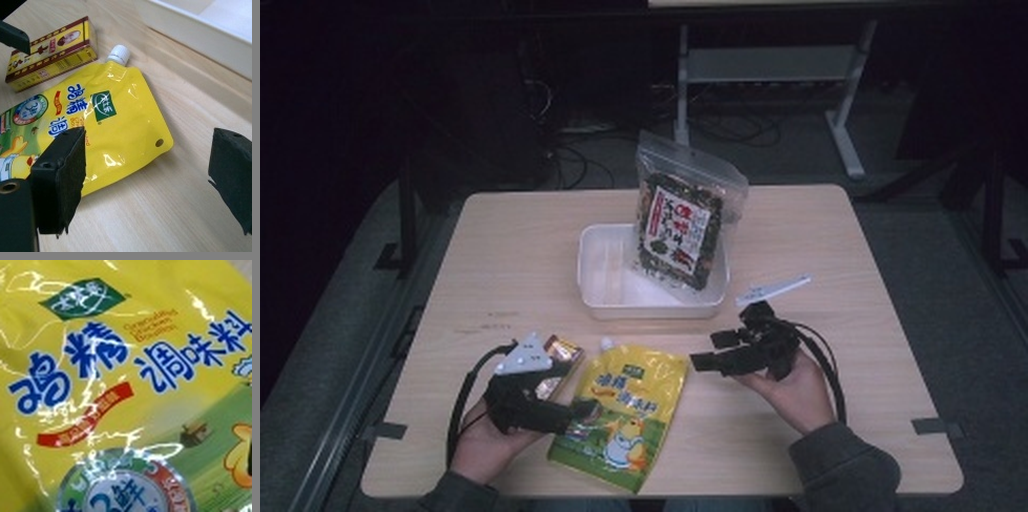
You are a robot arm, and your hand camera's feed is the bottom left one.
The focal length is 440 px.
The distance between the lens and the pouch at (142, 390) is 15.8 cm.
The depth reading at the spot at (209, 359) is 17.3 cm.
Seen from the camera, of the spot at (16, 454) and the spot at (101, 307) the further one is the spot at (101, 307).
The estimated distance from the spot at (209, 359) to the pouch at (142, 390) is 3.2 cm.
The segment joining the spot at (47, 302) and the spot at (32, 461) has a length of 6.9 cm.
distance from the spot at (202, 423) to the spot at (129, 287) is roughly 7.3 cm
